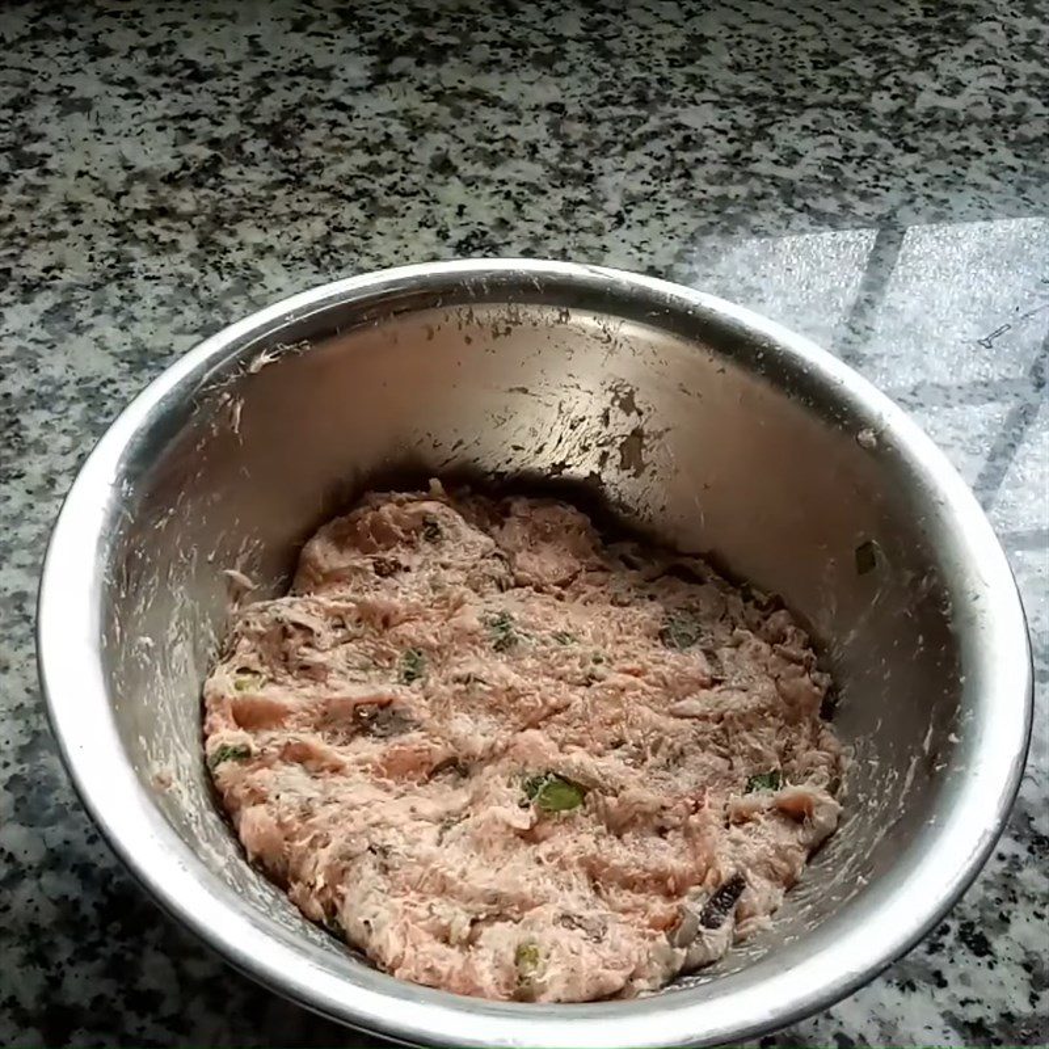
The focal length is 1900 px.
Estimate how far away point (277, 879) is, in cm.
42.1
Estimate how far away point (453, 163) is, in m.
0.619
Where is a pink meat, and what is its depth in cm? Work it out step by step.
Position in the image: (519, 746)
Opposite edges: (210, 683), (834, 814)
Apparent span = sqrt((834 - 210)**2 + (814 - 683)**2) = 638 px
Physical span ~ 15.0 cm
Depth = focal length * physical span / apparent span = 1900 * 15.0 / 638 = 44.7 cm
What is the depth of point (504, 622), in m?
0.470
